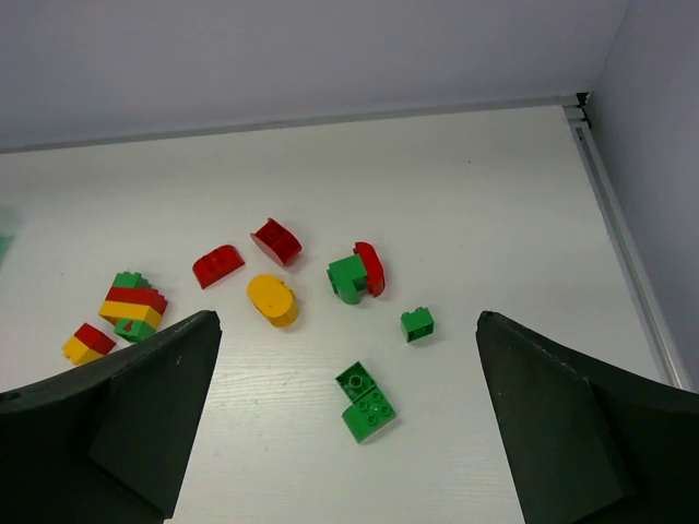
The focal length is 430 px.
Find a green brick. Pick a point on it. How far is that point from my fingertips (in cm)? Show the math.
Where the fingertips would meet: pixel (345, 320), depth ≈ 14.9 cm
Green brick: pixel (418, 322), depth ≈ 45.3 cm
Ahead = object depth - fingertip depth = 45.3 - 14.9 = 30.4 cm
Right of the fingertips ≈ 7.7 cm
Down from the fingertips ≈ 4.5 cm
Straight-line distance = √(ahead² + right² + down²) = √(30.4² + 7.7² + 4.5²) = 31.7 cm
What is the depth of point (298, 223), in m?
0.578
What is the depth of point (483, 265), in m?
0.512
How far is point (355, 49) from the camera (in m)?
0.603
